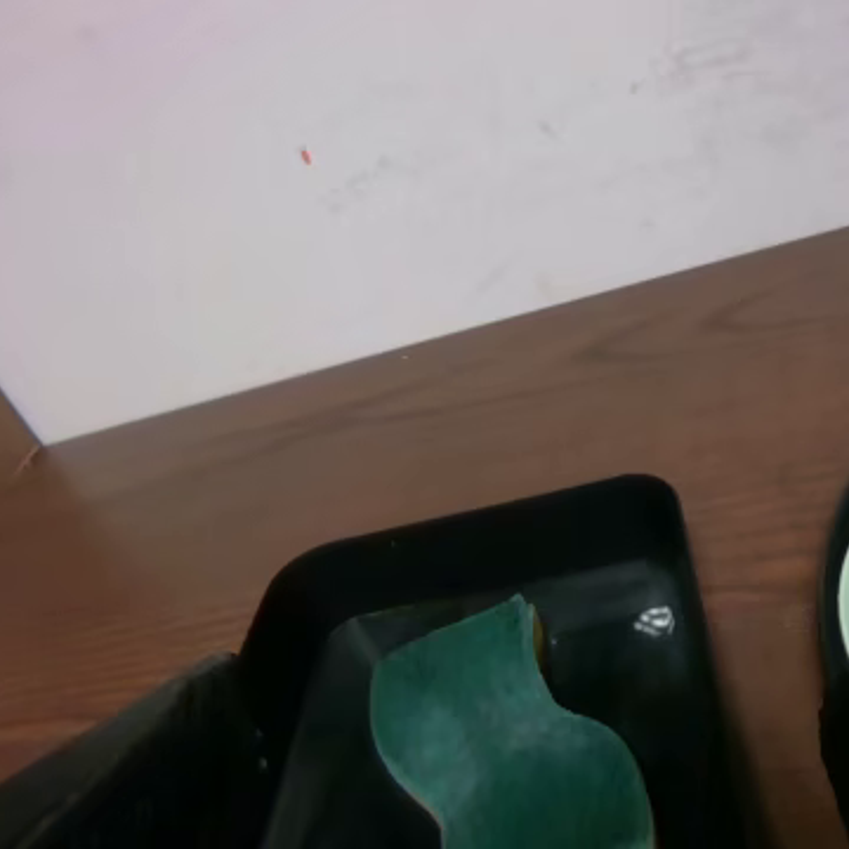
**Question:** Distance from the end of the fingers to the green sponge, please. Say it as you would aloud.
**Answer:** one hundred sixty-five millimetres

